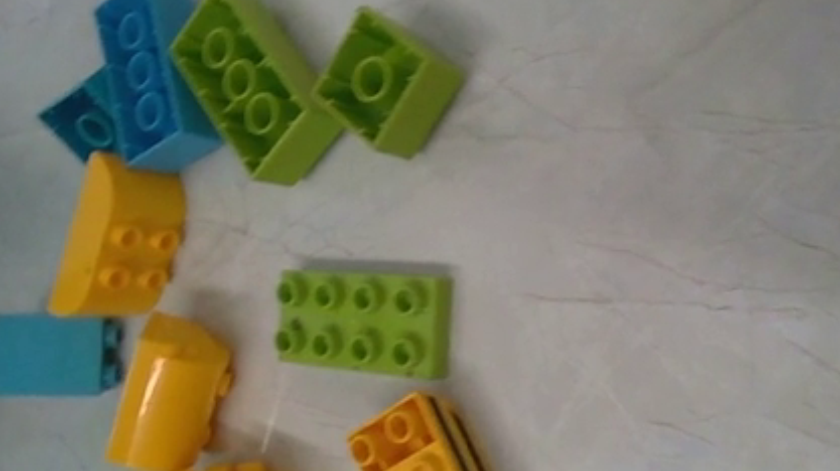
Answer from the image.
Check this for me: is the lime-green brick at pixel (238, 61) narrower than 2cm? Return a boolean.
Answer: false
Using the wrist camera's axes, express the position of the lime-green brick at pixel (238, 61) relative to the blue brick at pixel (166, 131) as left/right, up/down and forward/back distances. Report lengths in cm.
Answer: 3.3cm to the right; 1.8cm up; 2.0cm back
